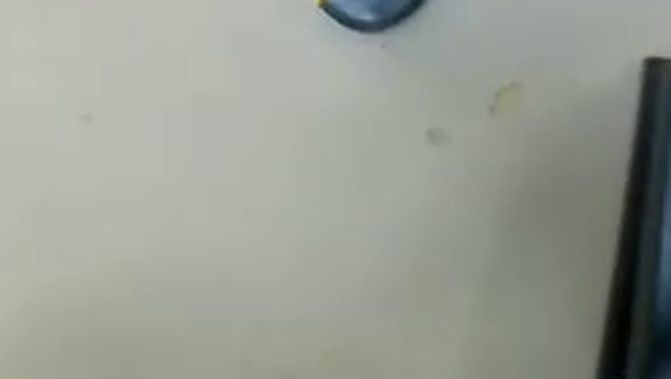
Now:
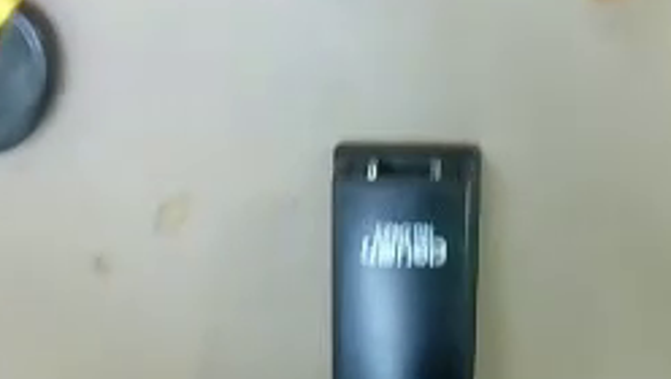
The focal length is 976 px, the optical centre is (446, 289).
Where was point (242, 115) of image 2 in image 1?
[575, 29]
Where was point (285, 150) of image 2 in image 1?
[605, 60]
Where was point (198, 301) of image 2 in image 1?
[514, 175]
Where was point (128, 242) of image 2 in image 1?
[464, 120]
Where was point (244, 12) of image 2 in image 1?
out of view
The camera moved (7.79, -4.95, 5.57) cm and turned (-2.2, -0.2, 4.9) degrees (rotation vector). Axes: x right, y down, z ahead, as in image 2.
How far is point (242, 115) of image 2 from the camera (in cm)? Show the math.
Match in image 1: (575, 29)
Lens distortion: too large to triangulate
Estimated depth: about 21.6 cm
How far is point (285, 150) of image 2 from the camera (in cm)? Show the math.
Match in image 1: (605, 60)
Lens distortion: small
Without the rotation = (605, 60) rotated by (2.2, 0.2, -4.9) degrees = (588, 7)
Disparity in x = 588 - 285 = 303 px
Pixels from centre = 588 - 446 = 142 px
Depth = (focal length * move right - pixels from centre * move ahead) / disparity = (976 * 7.79 - 142 * 5.57) / 303 = (7603.04 - 790.94) / 303 = 6812.1 / 303 = 22.5 cm
